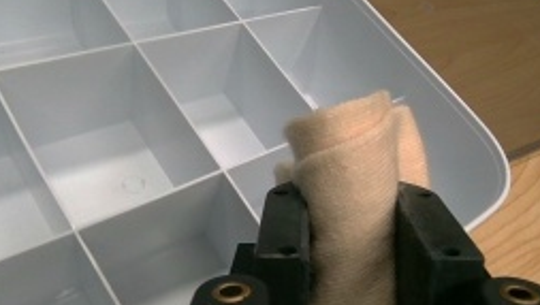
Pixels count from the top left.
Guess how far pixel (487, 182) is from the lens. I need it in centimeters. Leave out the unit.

21.9

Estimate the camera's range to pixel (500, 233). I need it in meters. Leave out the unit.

0.295

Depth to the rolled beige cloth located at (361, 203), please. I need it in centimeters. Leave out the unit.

8.8

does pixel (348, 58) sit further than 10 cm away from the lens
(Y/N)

Y.

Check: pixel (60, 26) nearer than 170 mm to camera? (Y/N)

N.

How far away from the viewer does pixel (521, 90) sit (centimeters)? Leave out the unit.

40.0

